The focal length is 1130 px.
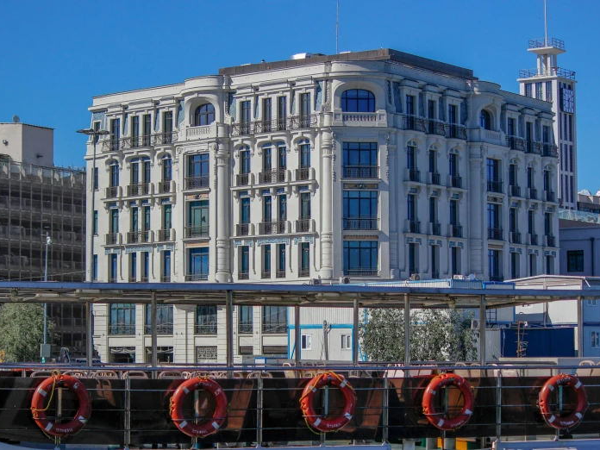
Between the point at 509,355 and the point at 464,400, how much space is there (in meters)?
45.1

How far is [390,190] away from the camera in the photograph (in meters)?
79.5

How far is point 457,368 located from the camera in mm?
20698

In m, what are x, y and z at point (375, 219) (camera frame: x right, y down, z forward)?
(5.30, -0.39, 79.31)

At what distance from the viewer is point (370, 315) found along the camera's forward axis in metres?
68.1

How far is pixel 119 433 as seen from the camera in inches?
797

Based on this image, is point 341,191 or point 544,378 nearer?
point 544,378

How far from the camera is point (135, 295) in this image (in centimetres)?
2485

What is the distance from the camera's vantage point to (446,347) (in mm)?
63863

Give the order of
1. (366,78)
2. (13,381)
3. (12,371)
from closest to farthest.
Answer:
(13,381) < (12,371) < (366,78)

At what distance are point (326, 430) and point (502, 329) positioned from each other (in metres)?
46.7

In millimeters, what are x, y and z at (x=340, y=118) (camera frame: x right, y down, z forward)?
(2808, -7458, 79095)

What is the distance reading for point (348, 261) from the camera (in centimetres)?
7884

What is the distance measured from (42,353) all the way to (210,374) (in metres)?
43.7

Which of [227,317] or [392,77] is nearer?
[227,317]

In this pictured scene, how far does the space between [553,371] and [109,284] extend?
9749mm

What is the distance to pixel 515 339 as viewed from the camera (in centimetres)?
6671

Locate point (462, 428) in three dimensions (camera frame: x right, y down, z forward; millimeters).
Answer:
(3138, 3920, 21773)

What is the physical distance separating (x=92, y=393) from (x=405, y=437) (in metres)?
5.90

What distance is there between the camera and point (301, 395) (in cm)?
2077

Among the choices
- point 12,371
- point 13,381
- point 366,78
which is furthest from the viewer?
point 366,78

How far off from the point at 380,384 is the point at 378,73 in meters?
59.2

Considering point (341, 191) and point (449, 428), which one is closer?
point (449, 428)
